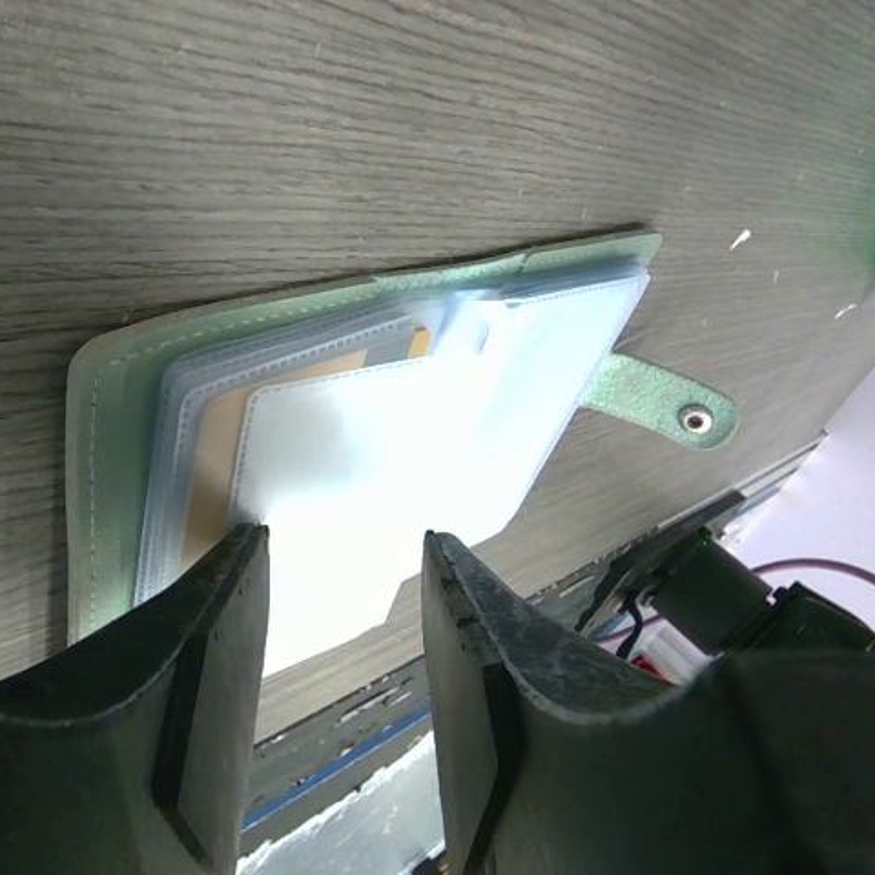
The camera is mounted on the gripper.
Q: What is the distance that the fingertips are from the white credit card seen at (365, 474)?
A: 0.025m.
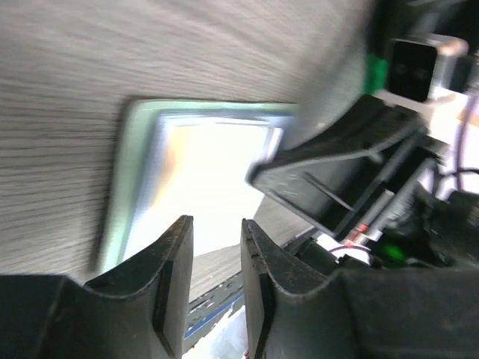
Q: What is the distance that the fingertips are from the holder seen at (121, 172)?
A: 0.047m.
